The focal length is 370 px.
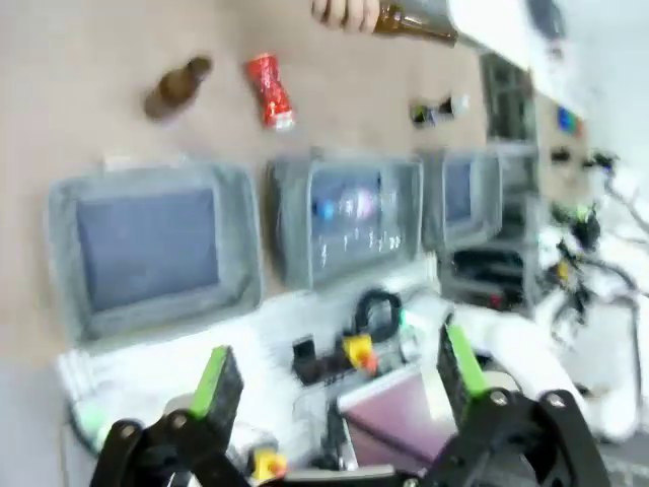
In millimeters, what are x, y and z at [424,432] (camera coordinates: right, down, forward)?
(315, 582, 1041)

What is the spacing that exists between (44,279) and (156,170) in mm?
222

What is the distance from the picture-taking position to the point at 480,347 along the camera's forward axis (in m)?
0.867

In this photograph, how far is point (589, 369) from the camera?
2.790m

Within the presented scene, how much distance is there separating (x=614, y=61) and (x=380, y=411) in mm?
3283

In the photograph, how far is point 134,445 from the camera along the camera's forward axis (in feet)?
0.263

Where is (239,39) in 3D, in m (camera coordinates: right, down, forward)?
(-0.140, -0.344, 0.526)

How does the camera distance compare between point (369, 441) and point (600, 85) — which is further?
point (600, 85)

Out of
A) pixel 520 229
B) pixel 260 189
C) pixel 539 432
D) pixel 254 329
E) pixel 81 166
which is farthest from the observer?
pixel 520 229

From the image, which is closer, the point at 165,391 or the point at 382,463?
the point at 165,391

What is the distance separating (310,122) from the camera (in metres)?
0.630

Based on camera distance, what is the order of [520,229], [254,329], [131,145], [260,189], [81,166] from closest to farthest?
[81,166], [131,145], [260,189], [254,329], [520,229]

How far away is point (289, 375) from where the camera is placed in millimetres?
842

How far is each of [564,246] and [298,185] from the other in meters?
1.826

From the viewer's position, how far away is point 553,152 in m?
1.689

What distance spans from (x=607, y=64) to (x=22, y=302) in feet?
12.250

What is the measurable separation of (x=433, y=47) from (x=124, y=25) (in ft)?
2.382

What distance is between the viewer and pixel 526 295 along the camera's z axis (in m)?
1.840

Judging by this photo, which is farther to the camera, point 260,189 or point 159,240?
point 260,189

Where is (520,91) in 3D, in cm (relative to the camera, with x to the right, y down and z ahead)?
(168.7, -135.6, 266.6)

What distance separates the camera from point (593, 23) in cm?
208.0

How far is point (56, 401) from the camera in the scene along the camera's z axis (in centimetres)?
52.8

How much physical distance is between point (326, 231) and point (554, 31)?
5.990ft
